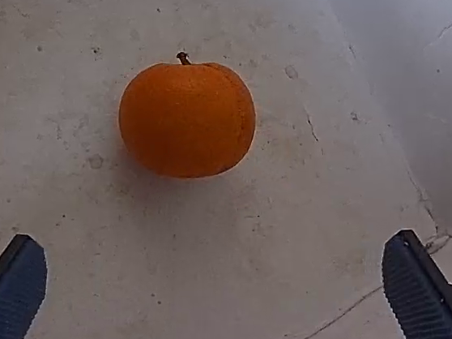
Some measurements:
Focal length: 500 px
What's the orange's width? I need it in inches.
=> My estimate is 1.8 in.
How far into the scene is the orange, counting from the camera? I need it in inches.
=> That's 6.0 in.
